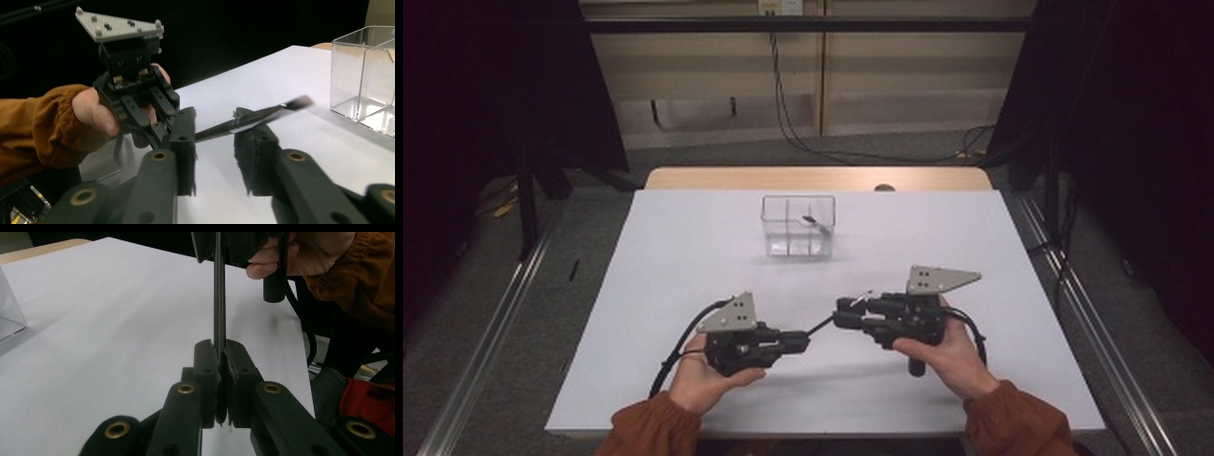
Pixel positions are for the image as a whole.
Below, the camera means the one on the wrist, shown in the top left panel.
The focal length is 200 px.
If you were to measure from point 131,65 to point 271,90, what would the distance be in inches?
10.79

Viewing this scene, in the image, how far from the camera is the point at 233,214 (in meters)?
0.20

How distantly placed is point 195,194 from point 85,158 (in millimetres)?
1602

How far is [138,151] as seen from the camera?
33.9 cm

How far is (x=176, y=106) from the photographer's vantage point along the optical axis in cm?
20.6

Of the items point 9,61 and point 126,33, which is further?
point 9,61

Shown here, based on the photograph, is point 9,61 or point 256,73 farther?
point 9,61

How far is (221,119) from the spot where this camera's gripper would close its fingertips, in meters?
0.24

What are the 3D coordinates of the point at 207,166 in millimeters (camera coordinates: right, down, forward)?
(13, 72, 265)

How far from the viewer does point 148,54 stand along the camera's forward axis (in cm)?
20.7

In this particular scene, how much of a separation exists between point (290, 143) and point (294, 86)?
0.16 meters

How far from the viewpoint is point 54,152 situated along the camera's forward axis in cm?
26.9

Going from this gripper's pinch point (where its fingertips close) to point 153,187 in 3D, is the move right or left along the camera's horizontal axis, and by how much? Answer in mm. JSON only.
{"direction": "left", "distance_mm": 21}

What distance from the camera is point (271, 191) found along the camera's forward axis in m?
0.08

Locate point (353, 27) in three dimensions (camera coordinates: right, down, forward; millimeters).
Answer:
(791, -424, 1016)

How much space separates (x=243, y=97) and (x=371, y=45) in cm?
19.8

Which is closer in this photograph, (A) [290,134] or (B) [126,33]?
(B) [126,33]

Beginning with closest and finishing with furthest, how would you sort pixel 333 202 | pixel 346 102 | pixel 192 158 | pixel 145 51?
1. pixel 333 202
2. pixel 192 158
3. pixel 145 51
4. pixel 346 102

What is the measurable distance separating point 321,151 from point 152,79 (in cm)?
21.0

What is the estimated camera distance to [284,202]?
6.6cm

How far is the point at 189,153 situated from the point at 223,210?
158 millimetres

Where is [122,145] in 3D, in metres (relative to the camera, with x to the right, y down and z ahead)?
(-0.136, 0.061, 0.369)

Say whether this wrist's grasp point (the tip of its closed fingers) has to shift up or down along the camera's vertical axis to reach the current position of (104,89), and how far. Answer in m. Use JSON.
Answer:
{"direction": "up", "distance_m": 0.029}

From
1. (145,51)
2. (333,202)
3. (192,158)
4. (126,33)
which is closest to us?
(333,202)

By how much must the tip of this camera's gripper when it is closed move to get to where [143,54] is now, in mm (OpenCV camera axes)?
(-63, -64, 92)

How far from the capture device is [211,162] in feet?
0.88

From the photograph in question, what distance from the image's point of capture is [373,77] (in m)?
0.21
